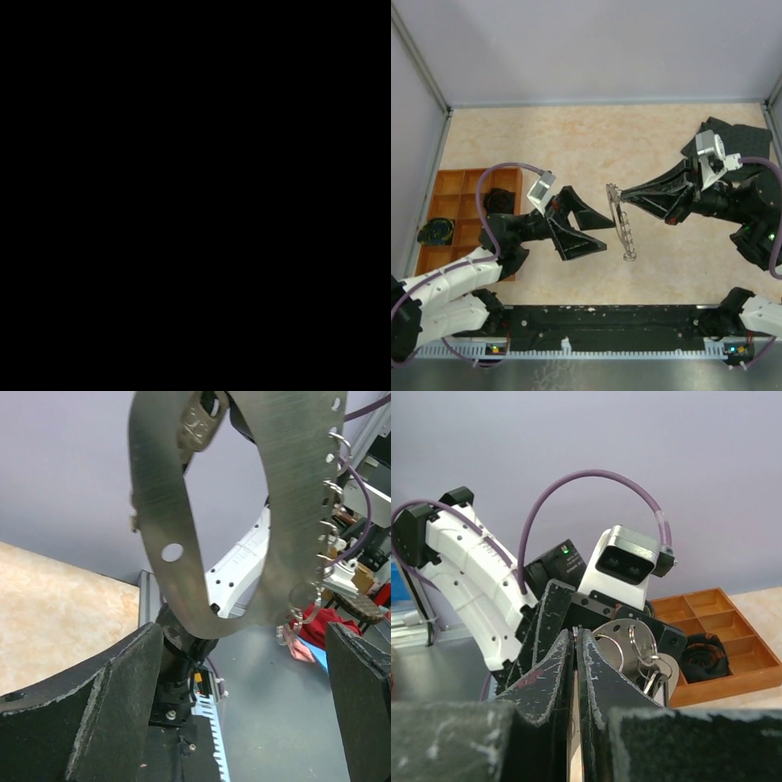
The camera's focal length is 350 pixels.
The point at (38, 549) has a depth from the camera of 30.1 in.
The scene depth at the point at (312, 752) is 22.3 in.
The distance of the point at (78, 510) from the point at (41, 624) is about 10.6 in.
The depth of the point at (308, 575) is 6.0 in.
